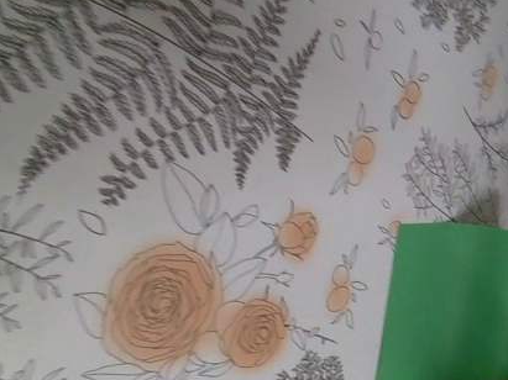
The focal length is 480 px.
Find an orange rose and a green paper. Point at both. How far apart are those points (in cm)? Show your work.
Orange rose: pixel (165, 294), depth ≈ 15.1 cm
Green paper: pixel (466, 293), depth ≈ 22.8 cm
Difference across the image ≈ 13.2 cm
Depth difference = 22.8 - 15.1 = 7.7 cm
Total distance = sqrt(difference across the image^2 + depth difference^2) = sqrt(13.2^2 + 7.7^2) = 15.3 cm
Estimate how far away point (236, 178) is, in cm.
15.8
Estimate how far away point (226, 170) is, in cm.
15.6
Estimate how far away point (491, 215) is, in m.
0.260
